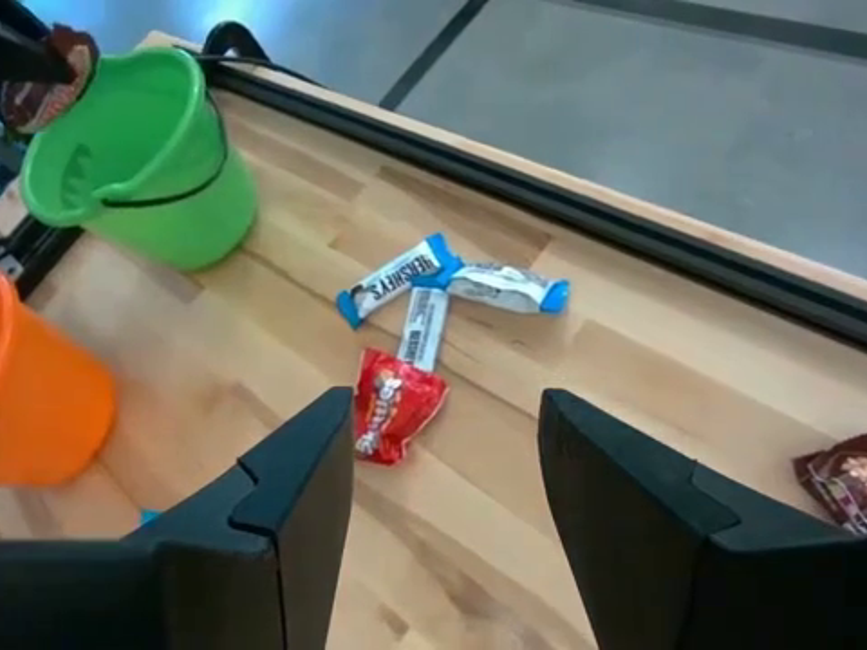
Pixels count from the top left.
- Lateral shift needed to align the end effector with the red packet at (401, 390)?
- left by 0.014 meters
- Depth reading at the dark brown candy bar at (848, 475)?
- approx. 0.282 meters
- Need to align with the dark brown candy bar at (848, 475): what's my horizontal and vertical correction?
- right by 0.203 meters and down by 0.113 meters
